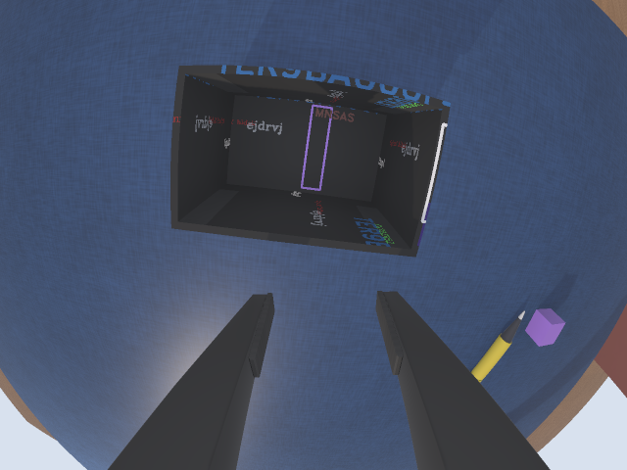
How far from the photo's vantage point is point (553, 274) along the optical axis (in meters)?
0.199

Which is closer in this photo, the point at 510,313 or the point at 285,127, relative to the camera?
the point at 285,127

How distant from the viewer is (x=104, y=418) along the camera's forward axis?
28.0cm

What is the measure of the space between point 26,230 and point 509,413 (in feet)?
2.161

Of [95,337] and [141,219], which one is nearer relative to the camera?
[141,219]

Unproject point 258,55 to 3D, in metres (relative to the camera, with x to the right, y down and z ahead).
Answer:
(-0.032, -0.103, 0.136)

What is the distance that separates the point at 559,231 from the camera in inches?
7.19

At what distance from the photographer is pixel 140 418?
0.877ft

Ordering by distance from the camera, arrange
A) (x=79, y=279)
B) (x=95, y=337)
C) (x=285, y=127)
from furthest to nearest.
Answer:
(x=95, y=337) → (x=79, y=279) → (x=285, y=127)

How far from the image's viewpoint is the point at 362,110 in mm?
146

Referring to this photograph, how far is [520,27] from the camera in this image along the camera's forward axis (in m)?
0.123

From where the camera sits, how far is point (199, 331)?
205 millimetres

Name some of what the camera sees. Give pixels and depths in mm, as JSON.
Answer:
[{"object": "cube", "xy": [545, 326], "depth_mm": 196}, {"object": "bin", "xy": [304, 158], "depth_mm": 156}, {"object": "marker", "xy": [497, 350], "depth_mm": 213}]

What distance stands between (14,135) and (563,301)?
1.877 ft

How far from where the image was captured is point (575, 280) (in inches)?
8.07

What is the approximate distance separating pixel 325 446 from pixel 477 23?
446mm

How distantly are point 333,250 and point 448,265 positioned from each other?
3.45 inches

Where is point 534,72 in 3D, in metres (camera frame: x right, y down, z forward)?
(0.162, -0.119, 0.135)
